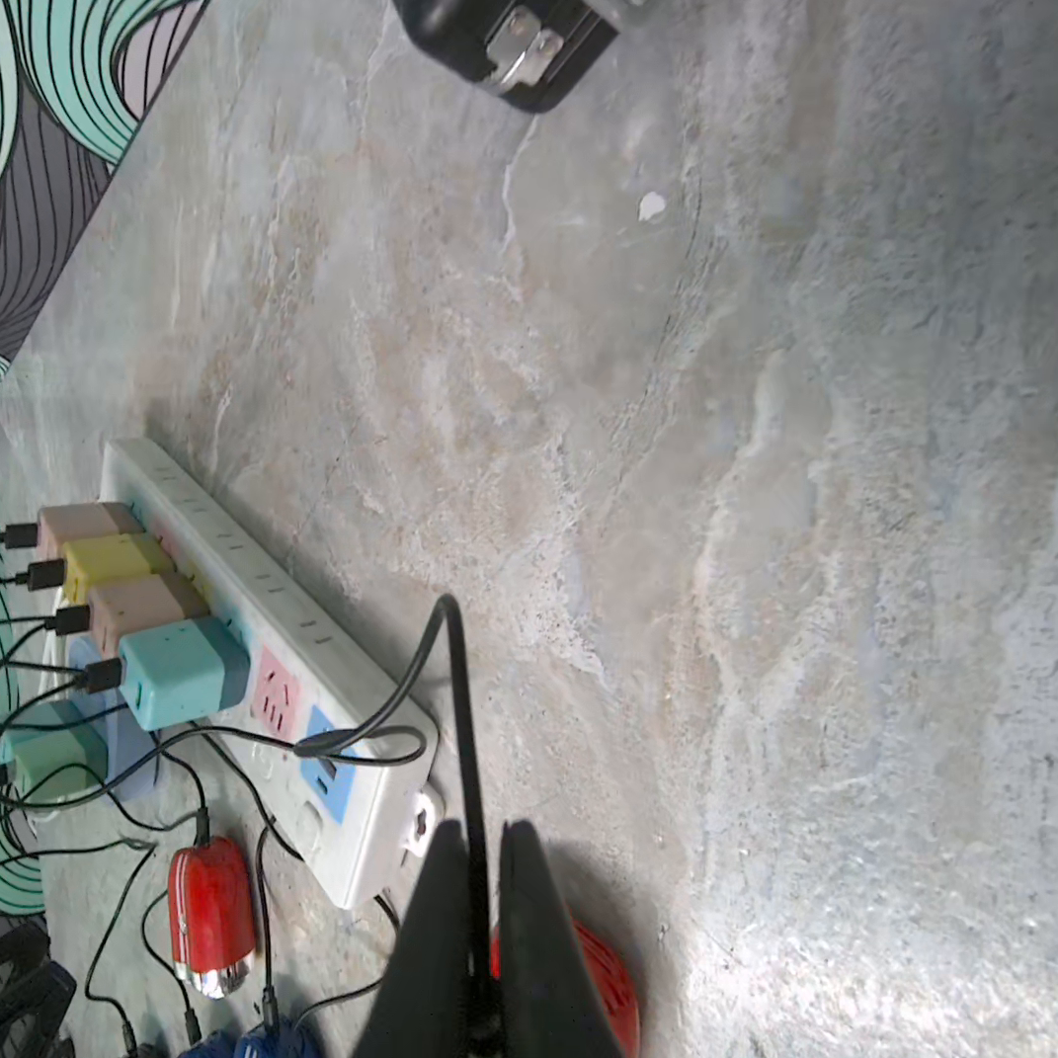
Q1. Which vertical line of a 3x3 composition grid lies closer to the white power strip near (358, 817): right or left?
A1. left

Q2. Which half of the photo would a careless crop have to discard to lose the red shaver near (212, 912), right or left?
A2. left

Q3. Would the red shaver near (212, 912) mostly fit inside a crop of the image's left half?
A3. yes

